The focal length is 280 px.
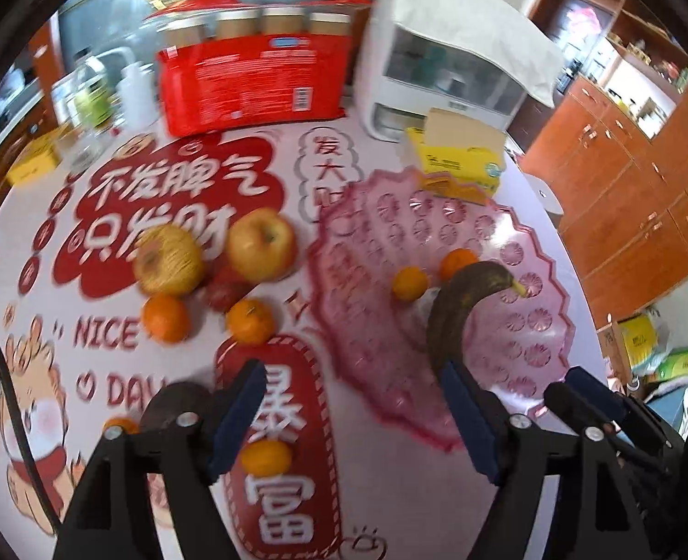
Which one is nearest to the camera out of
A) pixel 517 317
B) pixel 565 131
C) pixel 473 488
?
pixel 473 488

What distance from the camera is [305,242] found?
29.7 cm

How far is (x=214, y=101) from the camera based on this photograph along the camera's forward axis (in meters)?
0.32

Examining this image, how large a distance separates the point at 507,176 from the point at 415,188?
0.31 m

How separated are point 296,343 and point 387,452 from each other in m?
0.13

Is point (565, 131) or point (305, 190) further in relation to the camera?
point (565, 131)

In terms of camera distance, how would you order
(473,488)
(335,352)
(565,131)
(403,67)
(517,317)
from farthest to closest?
(565,131) > (403,67) > (517,317) > (473,488) > (335,352)

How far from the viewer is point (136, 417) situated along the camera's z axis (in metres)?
0.18

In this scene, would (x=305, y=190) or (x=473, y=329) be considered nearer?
(x=473, y=329)

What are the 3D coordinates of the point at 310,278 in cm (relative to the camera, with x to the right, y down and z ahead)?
(-2.4, -0.1, 20.0)

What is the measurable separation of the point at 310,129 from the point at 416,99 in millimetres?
172

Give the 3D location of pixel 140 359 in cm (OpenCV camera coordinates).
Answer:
(-18.9, 7.2, 20.5)

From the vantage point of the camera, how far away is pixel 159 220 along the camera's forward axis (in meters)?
0.28

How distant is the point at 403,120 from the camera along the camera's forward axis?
0.37 meters

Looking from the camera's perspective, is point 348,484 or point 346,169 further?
point 346,169

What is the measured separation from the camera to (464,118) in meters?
0.33

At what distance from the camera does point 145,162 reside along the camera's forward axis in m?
0.32

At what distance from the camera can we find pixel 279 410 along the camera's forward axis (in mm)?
213

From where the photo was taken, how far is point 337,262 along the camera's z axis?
229 mm

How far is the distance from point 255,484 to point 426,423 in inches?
5.77

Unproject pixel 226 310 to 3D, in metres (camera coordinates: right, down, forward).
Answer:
(-0.101, 0.025, 0.228)

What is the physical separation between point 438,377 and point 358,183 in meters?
0.19

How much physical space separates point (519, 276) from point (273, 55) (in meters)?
0.43
